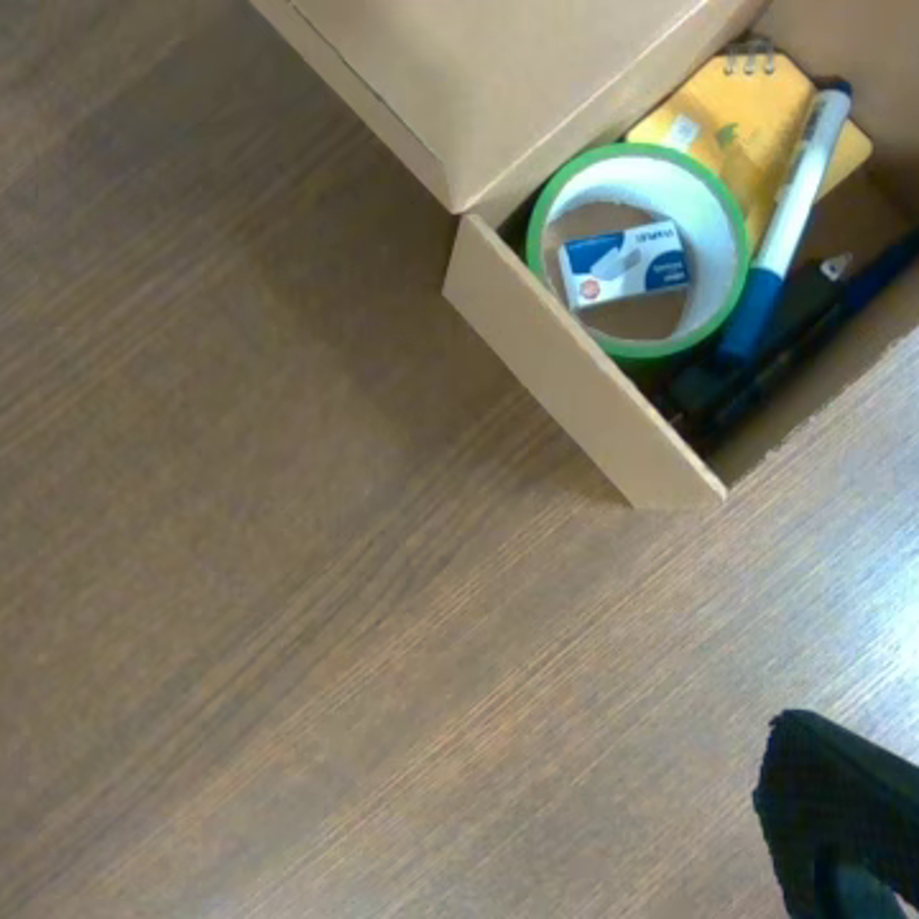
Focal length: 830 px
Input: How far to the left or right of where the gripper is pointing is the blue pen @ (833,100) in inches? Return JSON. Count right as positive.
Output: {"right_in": 7.9}
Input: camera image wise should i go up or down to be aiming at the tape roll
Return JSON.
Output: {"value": "up"}
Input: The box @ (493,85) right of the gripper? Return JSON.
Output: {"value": true}
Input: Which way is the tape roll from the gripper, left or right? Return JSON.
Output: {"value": "right"}
